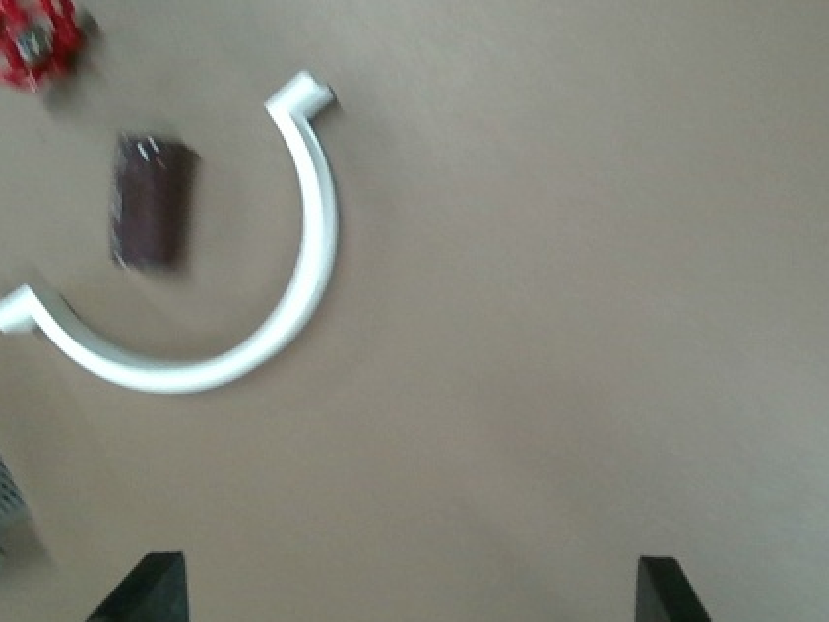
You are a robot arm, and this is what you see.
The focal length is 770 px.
| the dark brown block major axis length | 6.3 centimetres. |
| measured depth of the red-handled valve | 32.7 centimetres. |
| lens-to-dark brown block distance | 35.2 centimetres. |
| the dark brown block aperture needed | 3.7 centimetres. |
